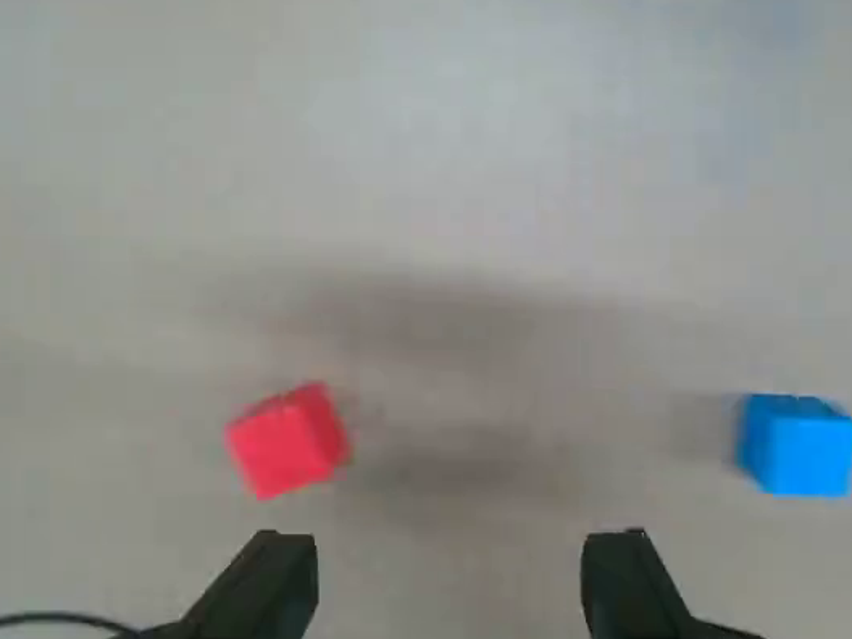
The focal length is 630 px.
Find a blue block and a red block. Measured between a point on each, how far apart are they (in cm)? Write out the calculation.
Blue block: at (796, 446), depth ≈ 25.9 cm
Red block: at (289, 439), depth ≈ 25.5 cm
Offset in the image plane ≈ 21.0 cm
Depth offset = 25.9 - 25.5 = 0.4 cm
Distance = √(offset in the image plane² + depth offset²) = √(21.0² + 0.4²) = 21.0 cm
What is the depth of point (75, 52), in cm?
25.0
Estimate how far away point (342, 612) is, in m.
0.31
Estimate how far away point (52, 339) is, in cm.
27.9
